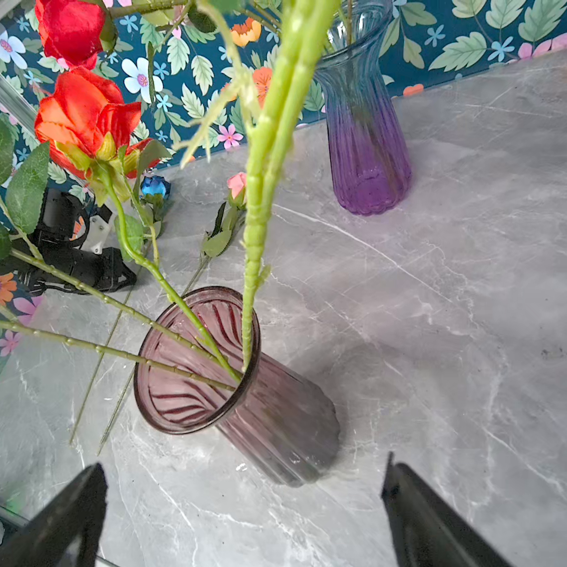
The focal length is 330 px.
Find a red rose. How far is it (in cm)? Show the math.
Location: (86, 111)
Edges: (57, 162), (113, 82)
Span in the image = √((113 − 57)² + (162 − 82)²) = 98 px
Real span ≈ 6.2 cm
Distance = focal length × real span ÷ span in the image = 330 × 6.2 ÷ 98 = 20.9 cm
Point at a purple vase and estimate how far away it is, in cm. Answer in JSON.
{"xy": [366, 138], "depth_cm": 40.0}
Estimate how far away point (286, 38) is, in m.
0.07
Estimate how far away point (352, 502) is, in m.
0.32
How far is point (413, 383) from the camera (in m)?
0.35
